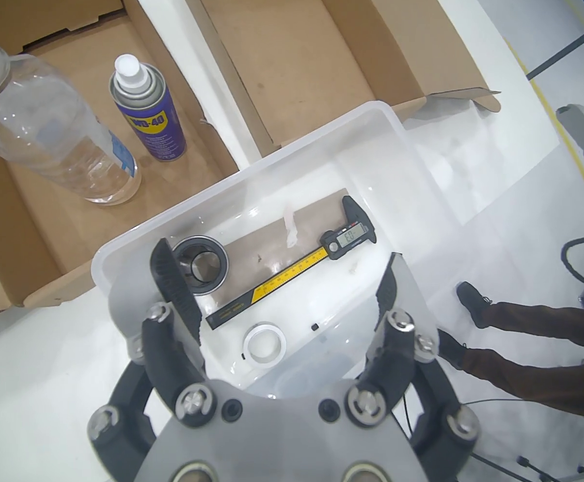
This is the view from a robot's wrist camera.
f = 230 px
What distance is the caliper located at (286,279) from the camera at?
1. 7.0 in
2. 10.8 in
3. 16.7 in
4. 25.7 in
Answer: 2
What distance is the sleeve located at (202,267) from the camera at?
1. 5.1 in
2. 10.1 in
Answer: 2
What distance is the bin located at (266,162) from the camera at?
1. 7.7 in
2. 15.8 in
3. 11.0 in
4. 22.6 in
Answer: 1
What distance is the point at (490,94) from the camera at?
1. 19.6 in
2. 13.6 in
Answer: 2
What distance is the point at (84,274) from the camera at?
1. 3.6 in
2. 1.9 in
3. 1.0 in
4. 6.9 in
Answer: 4
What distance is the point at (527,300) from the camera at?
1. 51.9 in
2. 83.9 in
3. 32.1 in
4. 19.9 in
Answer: 1
